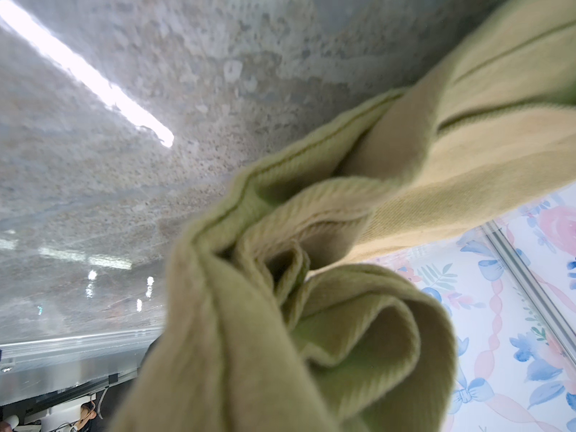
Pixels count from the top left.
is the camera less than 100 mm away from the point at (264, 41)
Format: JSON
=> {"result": true}
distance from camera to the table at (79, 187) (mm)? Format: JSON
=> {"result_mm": 83}
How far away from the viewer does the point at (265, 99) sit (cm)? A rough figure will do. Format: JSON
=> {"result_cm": 8}
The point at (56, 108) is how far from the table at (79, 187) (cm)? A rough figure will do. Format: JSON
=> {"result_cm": 3}
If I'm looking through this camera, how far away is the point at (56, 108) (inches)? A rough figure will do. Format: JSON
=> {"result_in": 2}
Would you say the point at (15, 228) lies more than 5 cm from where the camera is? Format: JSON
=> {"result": true}
